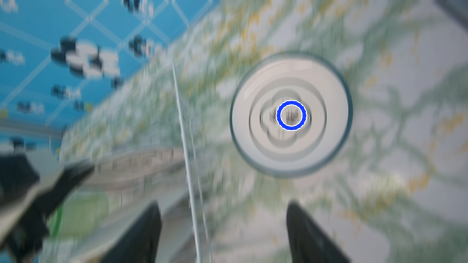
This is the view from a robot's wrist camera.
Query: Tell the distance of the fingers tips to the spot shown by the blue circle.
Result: 21.3 centimeters.
